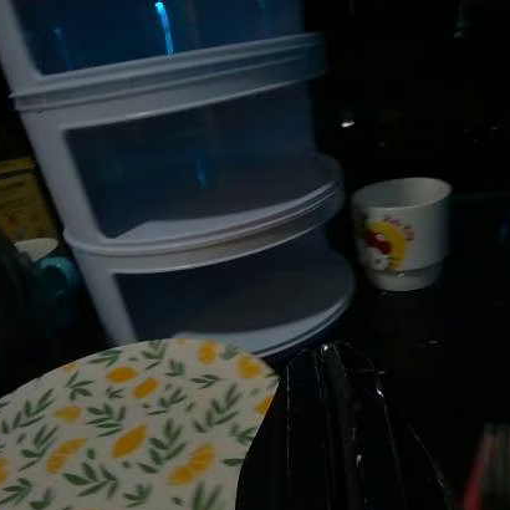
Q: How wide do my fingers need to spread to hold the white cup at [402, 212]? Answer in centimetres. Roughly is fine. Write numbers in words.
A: Eight centimetres
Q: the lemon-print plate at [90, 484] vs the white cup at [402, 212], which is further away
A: The white cup
